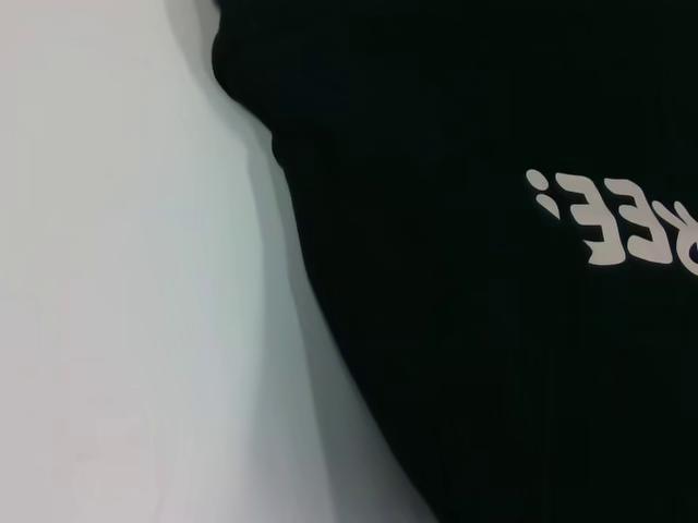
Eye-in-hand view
range offset the shirt at (491,360) behind the surface at (200,466):
5.9 cm
d(the surface at (176,449), the shirt at (491,360)):
12.4 cm
depth excess of the surface at (275,193) over the surface at (176,449):
6.3 cm
